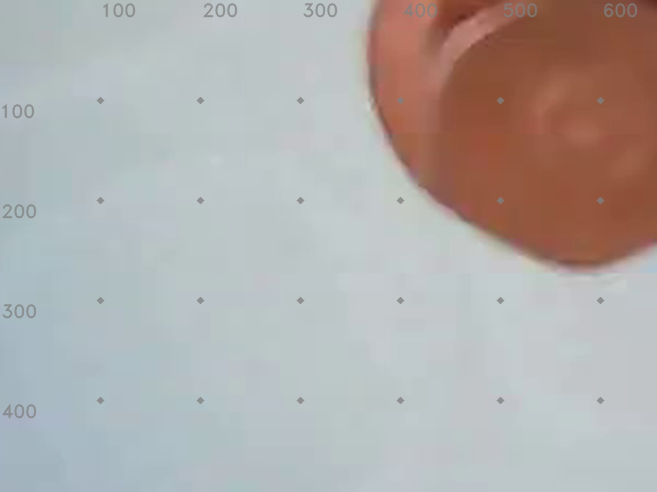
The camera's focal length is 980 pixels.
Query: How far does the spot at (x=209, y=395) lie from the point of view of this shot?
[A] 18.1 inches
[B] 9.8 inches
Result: [B] 9.8 inches
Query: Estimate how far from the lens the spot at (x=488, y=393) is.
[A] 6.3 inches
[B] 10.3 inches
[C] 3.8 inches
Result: [B] 10.3 inches
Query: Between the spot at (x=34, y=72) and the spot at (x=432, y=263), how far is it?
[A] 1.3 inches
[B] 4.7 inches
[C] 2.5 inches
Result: [B] 4.7 inches
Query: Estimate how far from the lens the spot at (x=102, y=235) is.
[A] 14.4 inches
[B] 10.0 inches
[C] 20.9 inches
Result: [B] 10.0 inches
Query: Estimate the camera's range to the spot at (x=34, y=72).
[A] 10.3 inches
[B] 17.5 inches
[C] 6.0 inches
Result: [A] 10.3 inches
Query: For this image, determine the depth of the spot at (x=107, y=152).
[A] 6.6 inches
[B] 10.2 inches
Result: [B] 10.2 inches
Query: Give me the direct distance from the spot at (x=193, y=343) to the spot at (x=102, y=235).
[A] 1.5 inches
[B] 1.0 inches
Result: [A] 1.5 inches
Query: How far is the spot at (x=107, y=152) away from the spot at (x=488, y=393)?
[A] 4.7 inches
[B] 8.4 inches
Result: [A] 4.7 inches
